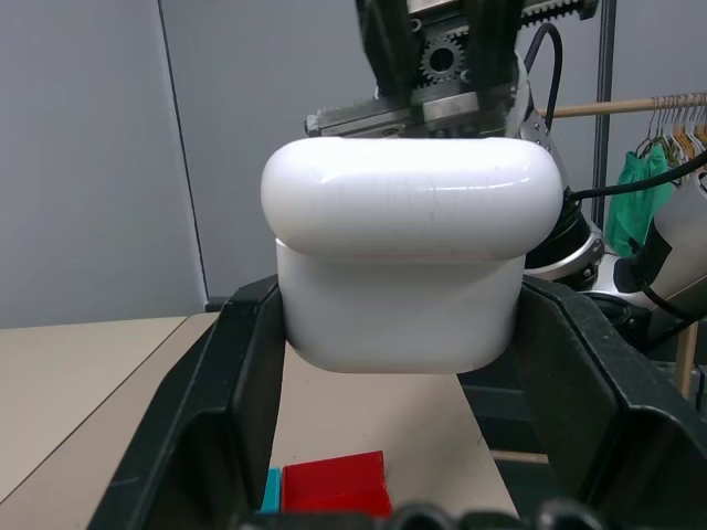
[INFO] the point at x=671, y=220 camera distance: 28 centimeters.
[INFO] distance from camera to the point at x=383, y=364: 9 centimeters.
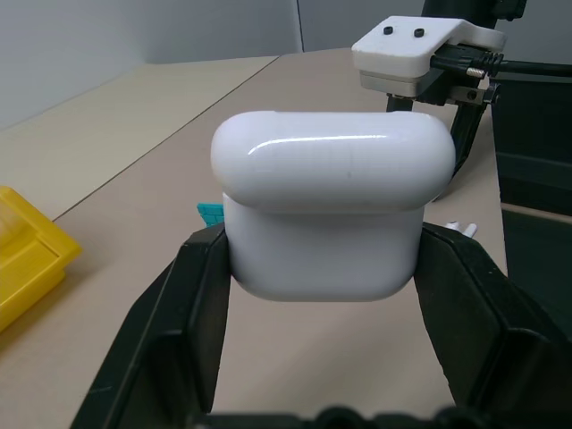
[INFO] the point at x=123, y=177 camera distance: 39 centimeters.
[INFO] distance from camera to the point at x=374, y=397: 16 centimeters.
